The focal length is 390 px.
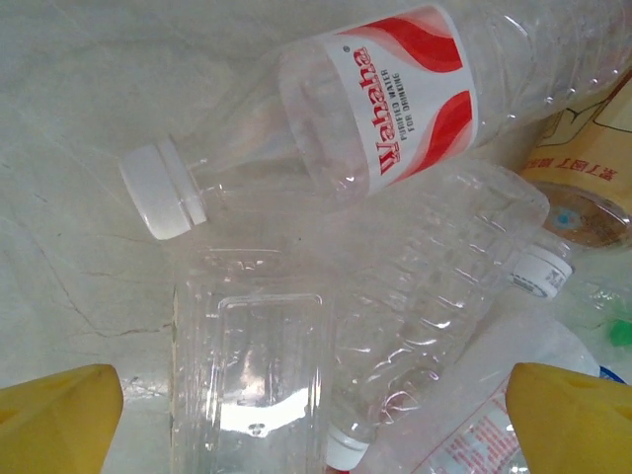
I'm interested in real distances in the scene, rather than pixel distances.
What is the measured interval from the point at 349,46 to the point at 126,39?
0.09 m

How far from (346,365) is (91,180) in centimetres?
15.2

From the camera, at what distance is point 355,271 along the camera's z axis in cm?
20.3

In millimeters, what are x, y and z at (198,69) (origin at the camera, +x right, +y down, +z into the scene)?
(-46, -70, 160)

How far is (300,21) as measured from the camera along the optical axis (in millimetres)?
172

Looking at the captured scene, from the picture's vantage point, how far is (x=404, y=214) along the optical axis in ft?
0.68

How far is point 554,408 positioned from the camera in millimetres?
77

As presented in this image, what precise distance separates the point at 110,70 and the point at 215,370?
0.450 ft

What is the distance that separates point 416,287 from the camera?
218mm

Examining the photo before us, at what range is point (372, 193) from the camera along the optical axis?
0.14 metres

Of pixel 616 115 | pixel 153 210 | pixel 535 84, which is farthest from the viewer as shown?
pixel 616 115

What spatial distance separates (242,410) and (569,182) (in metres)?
0.19

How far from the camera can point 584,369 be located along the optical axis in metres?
0.19

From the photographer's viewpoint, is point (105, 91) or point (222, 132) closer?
point (222, 132)

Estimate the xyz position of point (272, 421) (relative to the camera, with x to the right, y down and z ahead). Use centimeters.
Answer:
(-2.0, 9.4, 19.9)

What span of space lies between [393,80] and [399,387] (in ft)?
0.45

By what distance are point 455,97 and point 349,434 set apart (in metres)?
0.15

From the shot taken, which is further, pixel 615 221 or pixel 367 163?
pixel 615 221

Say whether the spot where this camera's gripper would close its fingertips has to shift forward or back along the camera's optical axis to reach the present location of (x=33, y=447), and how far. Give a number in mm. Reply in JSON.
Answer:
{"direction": "back", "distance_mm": 28}

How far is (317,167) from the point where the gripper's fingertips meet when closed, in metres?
0.07

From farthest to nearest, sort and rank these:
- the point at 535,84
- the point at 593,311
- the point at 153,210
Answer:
1. the point at 593,311
2. the point at 535,84
3. the point at 153,210

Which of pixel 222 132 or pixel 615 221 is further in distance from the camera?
pixel 615 221

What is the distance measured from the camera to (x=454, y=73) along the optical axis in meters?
0.13

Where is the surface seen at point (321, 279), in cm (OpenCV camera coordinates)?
(0.6, 2.1, 19.6)

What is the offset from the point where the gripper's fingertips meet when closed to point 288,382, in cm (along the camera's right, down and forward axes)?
(-1.2, 3.9, 10.6)

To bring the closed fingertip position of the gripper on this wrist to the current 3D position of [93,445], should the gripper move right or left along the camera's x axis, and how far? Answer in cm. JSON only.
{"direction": "left", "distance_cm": 4.7}

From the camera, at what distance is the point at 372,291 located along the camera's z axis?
20.8 centimetres
